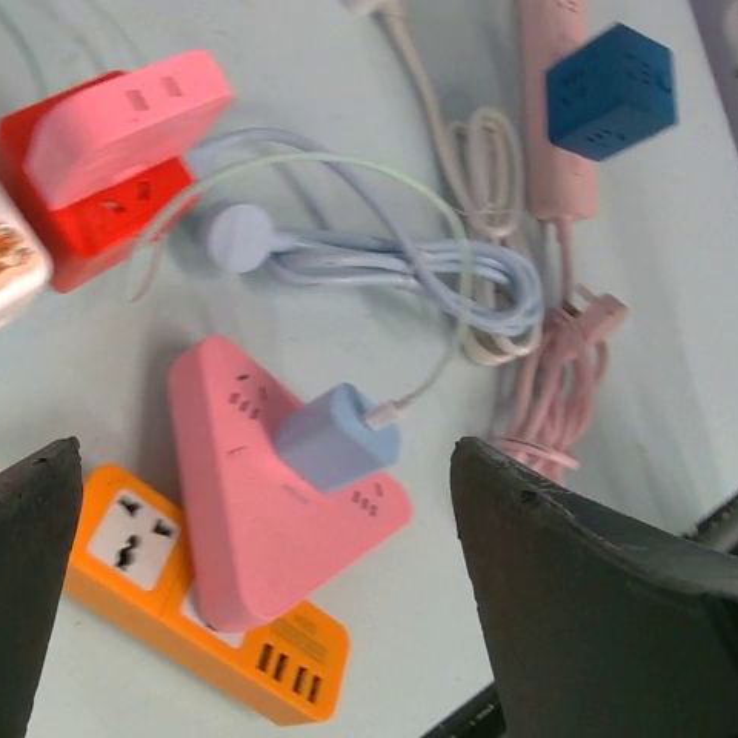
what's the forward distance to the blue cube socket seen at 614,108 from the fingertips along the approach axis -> 32.3 centimetres more.
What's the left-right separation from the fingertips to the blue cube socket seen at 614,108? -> I'd say 22.4 centimetres to the right.
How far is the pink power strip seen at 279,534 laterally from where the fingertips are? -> 0.5 centimetres to the right, more or less.
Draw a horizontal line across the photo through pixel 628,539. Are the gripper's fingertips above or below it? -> In the photo, the gripper's fingertips are above pixel 628,539.
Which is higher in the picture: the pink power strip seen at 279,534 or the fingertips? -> The fingertips are higher in the picture.
